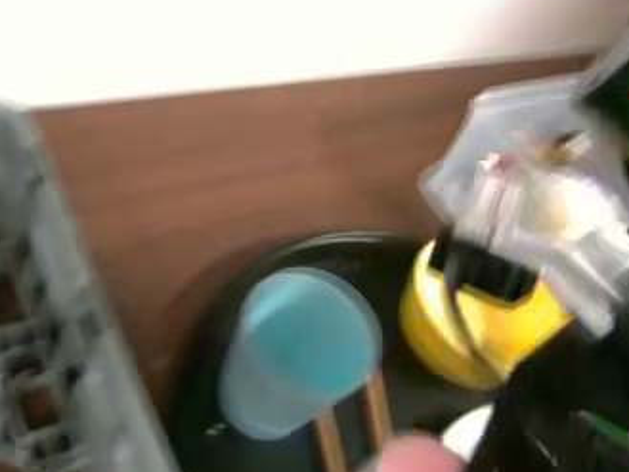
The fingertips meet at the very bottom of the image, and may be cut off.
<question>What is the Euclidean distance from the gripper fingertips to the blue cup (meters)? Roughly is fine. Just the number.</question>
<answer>0.29</answer>
